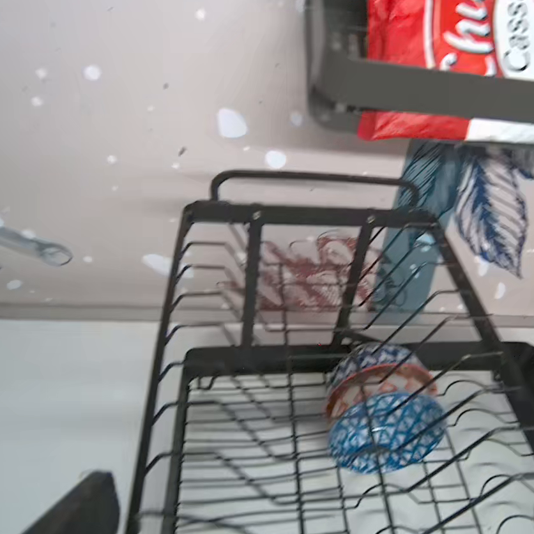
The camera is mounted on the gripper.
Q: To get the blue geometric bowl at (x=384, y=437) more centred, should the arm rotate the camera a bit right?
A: yes
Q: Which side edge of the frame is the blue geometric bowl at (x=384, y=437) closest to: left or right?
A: right
